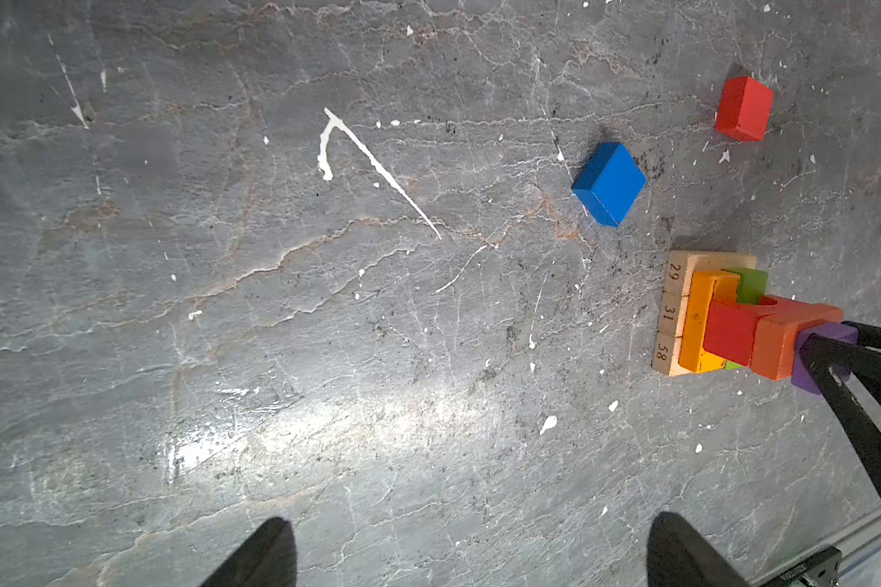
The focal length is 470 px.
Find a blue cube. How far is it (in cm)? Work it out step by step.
Location: (611, 179)
Edge pixels: (586, 167), (635, 200)
Apparent span = √((635 - 586)² + (200 - 167)²) = 59 px
Real span ≈ 3.2 cm
Distance from the camera = focal length × real span / apparent span = 470 × 3.2 / 59 = 25.5 cm
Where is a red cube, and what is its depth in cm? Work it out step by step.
Location: (747, 98)
Edge pixels: (720, 102), (769, 115)
Apparent span = √((769 - 720)² + (115 - 102)²) = 51 px
Real span ≈ 3.3 cm
Distance from the camera = focal length × real span / apparent span = 470 × 3.3 / 51 = 30.4 cm
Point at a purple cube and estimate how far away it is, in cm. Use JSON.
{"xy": [835, 330], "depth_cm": 24.8}
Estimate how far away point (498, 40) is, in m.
0.211
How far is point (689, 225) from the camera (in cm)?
30.3
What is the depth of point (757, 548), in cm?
44.5
